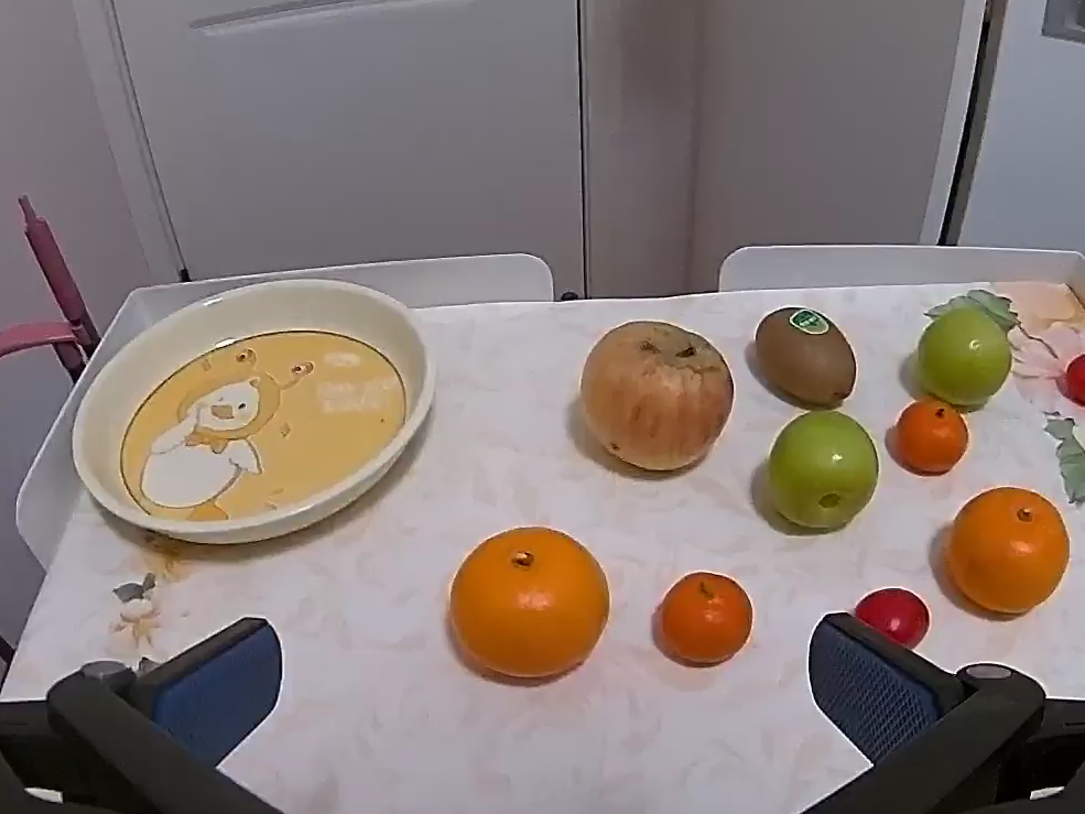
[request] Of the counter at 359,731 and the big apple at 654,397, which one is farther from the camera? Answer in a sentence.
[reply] Of the big apple at 654,397 and the counter at 359,731, the one farther from the camera is the big apple.
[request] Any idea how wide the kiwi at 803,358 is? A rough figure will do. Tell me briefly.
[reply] Edge to edge, the kiwi at 803,358 spans 6 cm.
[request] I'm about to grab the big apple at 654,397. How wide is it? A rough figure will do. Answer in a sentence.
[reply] The physical width of the big apple at 654,397 comes out to 7 cm.
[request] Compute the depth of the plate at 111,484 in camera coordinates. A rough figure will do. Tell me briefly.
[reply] The depth at the plate at 111,484 is 39 cm.
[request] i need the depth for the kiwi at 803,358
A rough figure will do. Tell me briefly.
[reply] The kiwi at 803,358 sits 43 cm from the camera.
